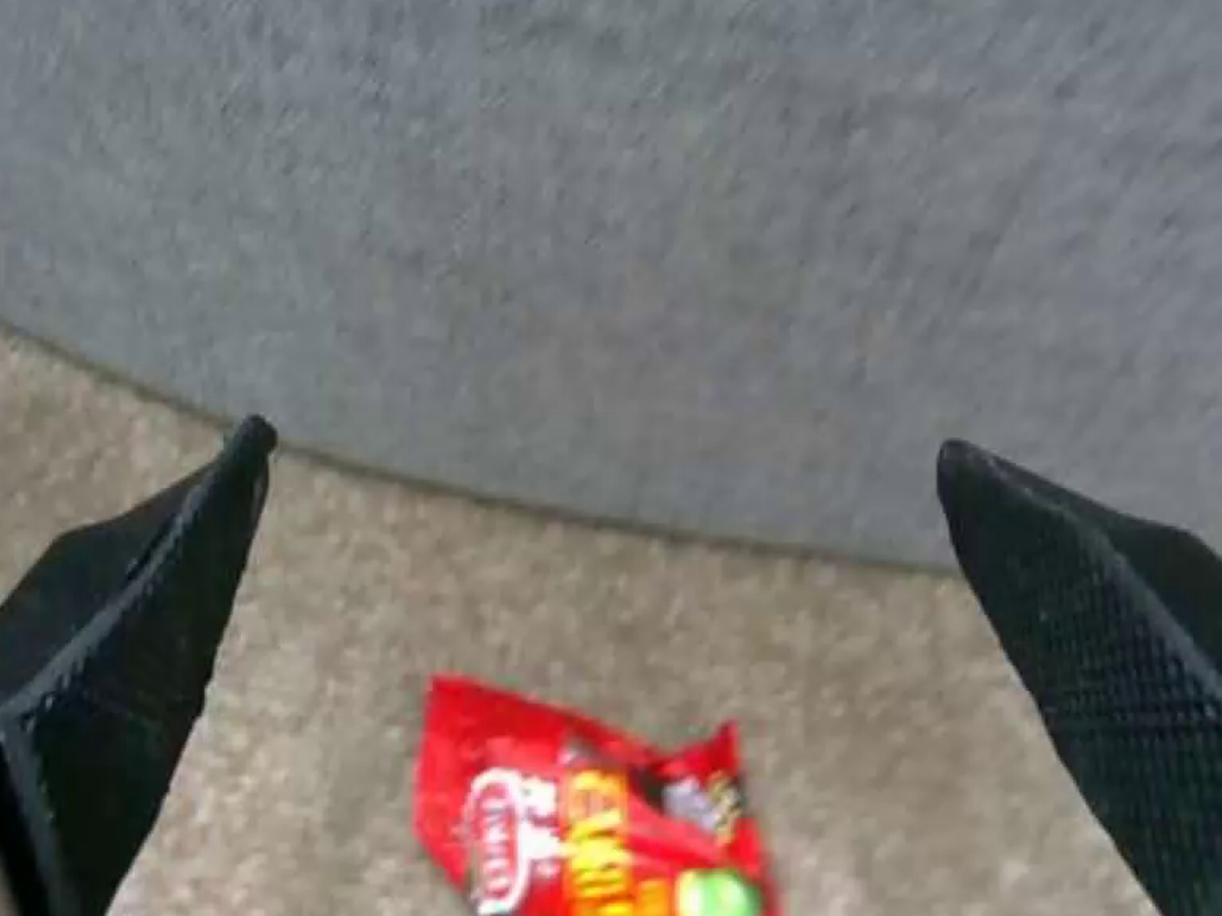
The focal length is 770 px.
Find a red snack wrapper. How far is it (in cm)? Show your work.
Pixel: (603, 837)
Endpoints: (415, 798), (763, 859)
Span in pixels = √((763 - 415)² + (859 - 798)²) = 353 px
Actual span ≈ 7.1 cm
Distance from the camera = focal length · actual span / span in pixels = 770 · 7.1 / 353 = 15.5 cm
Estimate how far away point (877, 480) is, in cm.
18.8
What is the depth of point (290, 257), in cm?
17.1
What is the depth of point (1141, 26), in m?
0.115
